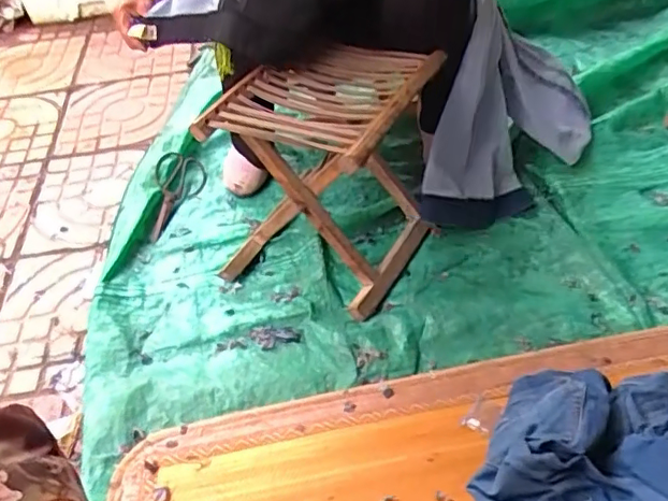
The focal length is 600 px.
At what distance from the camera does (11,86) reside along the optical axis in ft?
5.59

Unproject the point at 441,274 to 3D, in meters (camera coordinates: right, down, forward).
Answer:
(0.179, 0.040, 1.000)

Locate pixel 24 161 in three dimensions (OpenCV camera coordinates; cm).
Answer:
(-70.9, -20.3, 138.0)

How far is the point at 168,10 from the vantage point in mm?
996

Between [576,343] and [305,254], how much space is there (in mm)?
447

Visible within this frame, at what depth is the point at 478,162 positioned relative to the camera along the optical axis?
1082 millimetres

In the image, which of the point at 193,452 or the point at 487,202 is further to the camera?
the point at 487,202

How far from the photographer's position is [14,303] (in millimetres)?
1059

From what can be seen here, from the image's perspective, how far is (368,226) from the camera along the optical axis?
108.7 centimetres

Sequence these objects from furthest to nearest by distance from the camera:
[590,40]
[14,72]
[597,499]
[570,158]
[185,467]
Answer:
[14,72] → [590,40] → [570,158] → [185,467] → [597,499]

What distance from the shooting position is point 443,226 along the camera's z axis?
1.05 meters

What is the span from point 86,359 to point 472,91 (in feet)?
2.59

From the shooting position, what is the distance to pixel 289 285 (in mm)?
1005

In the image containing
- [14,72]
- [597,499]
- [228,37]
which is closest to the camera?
[597,499]

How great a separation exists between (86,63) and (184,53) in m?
0.34

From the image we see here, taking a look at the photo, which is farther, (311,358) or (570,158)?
(570,158)

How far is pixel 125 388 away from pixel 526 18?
1.42 meters

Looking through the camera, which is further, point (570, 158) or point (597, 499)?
point (570, 158)

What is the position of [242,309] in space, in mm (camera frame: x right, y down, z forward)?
(-150, 96, 985)

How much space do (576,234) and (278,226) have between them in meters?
0.51

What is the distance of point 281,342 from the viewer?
3.074 feet

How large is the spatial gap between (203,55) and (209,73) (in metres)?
0.12

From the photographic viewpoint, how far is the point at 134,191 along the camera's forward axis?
3.912 ft
